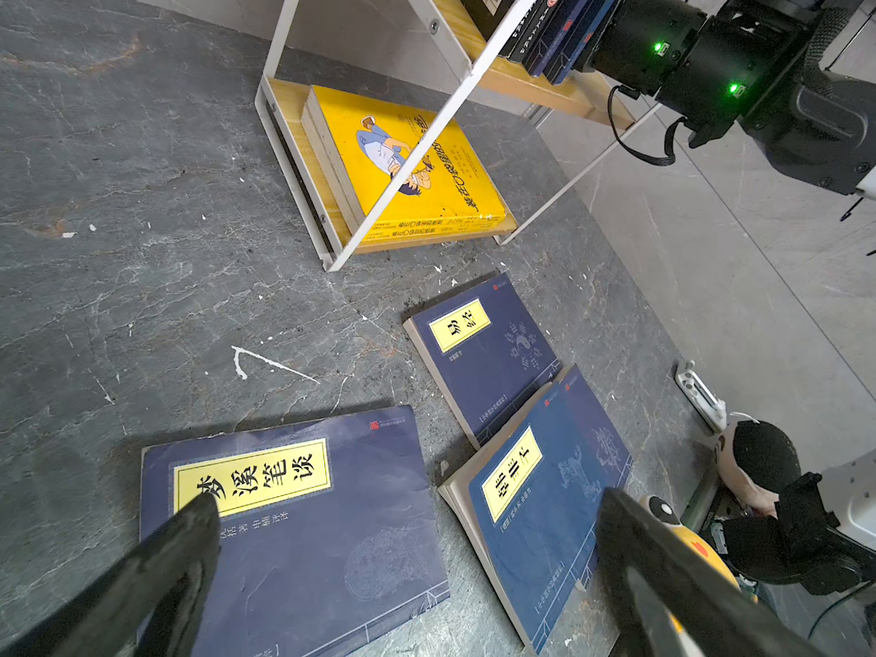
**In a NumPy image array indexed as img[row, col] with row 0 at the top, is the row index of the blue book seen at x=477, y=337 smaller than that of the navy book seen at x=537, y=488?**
yes

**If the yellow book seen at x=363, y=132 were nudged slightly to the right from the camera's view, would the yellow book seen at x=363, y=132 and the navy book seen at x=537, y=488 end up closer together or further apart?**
closer together

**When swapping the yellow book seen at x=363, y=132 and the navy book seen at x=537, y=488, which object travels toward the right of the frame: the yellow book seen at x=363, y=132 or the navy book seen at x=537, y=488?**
the yellow book

